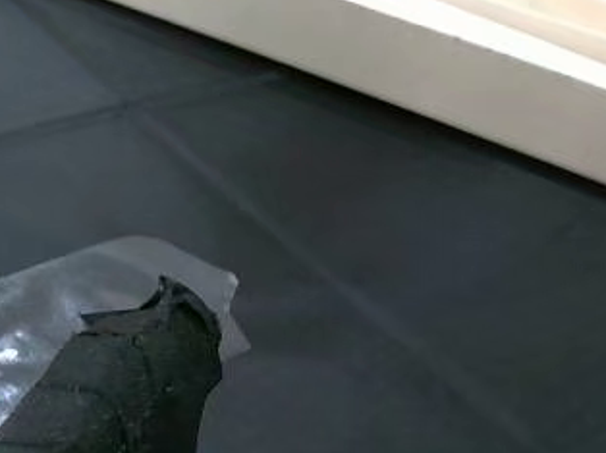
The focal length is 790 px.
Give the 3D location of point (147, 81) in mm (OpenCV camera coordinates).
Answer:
(-54, -51, 288)

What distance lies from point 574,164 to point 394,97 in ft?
0.223

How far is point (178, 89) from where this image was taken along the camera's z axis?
0.934ft

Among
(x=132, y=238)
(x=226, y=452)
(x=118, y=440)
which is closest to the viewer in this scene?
(x=118, y=440)

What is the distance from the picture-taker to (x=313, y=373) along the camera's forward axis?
0.180 m

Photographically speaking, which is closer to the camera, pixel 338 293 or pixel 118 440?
pixel 118 440

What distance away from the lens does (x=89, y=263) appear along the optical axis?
20.6cm

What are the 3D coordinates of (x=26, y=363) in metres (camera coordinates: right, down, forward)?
(-0.059, 0.030, 0.177)

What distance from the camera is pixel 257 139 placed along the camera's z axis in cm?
26.1

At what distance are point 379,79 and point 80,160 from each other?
104 mm

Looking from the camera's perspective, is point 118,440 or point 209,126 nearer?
point 118,440

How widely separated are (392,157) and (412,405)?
106mm

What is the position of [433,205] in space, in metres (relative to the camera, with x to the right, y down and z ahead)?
(0.040, -0.006, 0.238)

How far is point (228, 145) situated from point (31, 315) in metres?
0.091

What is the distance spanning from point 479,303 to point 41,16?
216mm

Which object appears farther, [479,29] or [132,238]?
[479,29]

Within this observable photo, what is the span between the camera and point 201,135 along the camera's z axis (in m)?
0.261

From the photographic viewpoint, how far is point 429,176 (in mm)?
251

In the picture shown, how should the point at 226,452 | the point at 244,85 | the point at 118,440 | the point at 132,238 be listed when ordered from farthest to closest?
the point at 244,85
the point at 132,238
the point at 226,452
the point at 118,440

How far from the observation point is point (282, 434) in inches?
6.50

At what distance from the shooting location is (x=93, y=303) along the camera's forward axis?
194 mm

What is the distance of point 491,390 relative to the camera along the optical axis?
0.178m

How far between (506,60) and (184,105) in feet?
0.360
